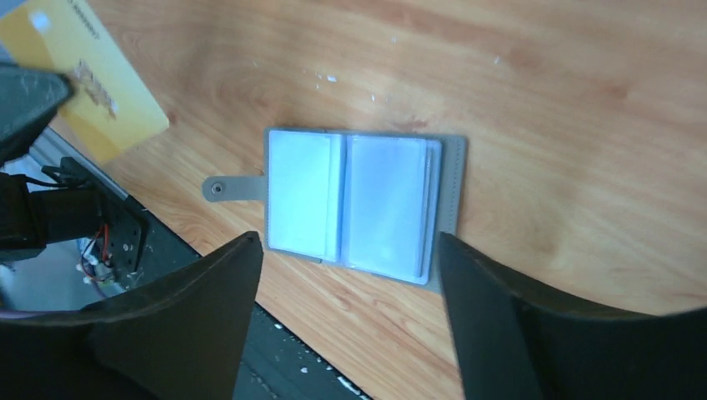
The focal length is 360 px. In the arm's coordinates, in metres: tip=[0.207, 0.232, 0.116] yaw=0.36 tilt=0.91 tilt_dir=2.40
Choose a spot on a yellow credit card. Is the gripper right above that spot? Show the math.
Yellow credit card: at (55, 37)
Where the gripper would land: (415, 212)
Offset right in the image ≈ -0.152 m
Offset up in the image ≈ 0.100 m
Image right, in the arm's axes = (cos(yaw), sin(yaw)) = (cos(0.36), sin(0.36)) = (0.936, 0.352)
Image up, in the arm's axes = (-sin(yaw), cos(yaw)) = (-0.352, 0.936)
Move = offset right × image right + offset up × image up = -0.152 × (0.936, 0.352) + 0.100 × (-0.352, 0.936) = (-0.177, 0.040) m
New position = tip + move = (0.207, 0.232) + (-0.177, 0.040) = (0.030, 0.272) m
Length of the move = √((-0.177)² + 0.040²) = 0.181 m
Lined up (within 0.02 m)? 0.181 ≥ 0.02, so no
